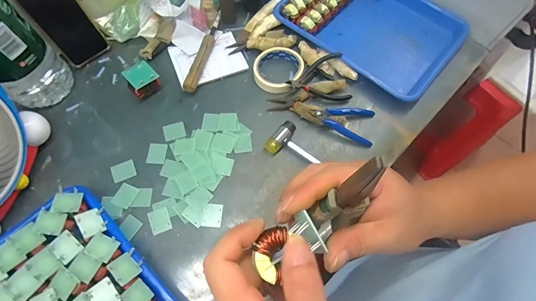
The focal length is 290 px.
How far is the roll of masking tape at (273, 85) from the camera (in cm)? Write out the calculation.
Opposite edges: (253, 69), (304, 69)
True span parallel to the image plane ~ 9.6 cm
Span in pixels = 304 - 253 = 51 px
Depth = focal length * true span / span in pixels = 290 * 9.6 / 51 = 54.6 cm
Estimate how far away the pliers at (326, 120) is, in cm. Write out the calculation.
Opposite edges: (288, 106), (372, 144)
True span parallel to the image plane ~ 16.3 cm
Span in pixels = sqrt((372 - 288)**2 + (144 - 106)**2) = 92 px
Depth = focal length * true span / span in pixels = 290 * 16.3 / 92 = 51.4 cm
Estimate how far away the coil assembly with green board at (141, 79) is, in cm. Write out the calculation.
Opposite edges: (133, 65), (150, 95)
True span parallel to the image plane ~ 6.2 cm
Span in pixels = sqrt((150 - 133)**2 + (95 - 65)**2) = 34 px
Depth = focal length * true span / span in pixels = 290 * 6.2 / 34 = 52.9 cm
